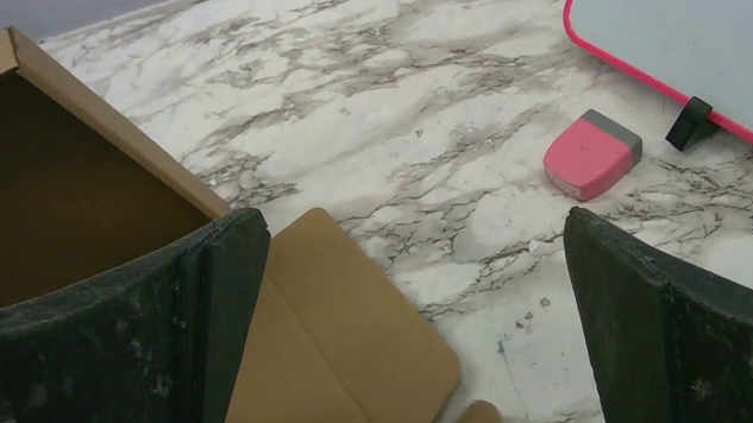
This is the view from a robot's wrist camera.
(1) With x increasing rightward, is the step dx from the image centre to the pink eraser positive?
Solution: yes
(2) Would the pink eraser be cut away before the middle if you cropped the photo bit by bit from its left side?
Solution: no
